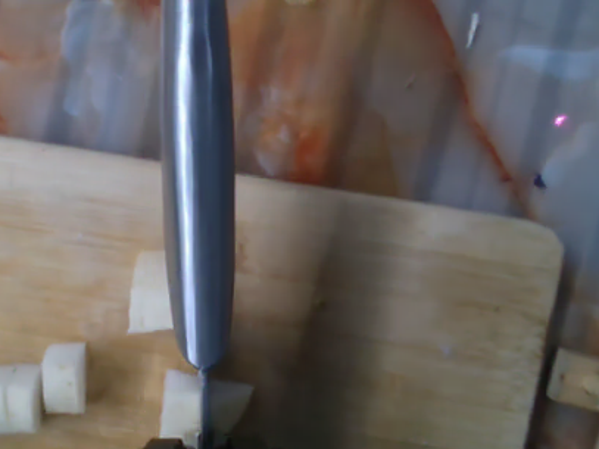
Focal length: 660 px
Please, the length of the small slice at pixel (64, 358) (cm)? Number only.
2.6
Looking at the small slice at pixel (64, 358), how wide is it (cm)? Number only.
1.5
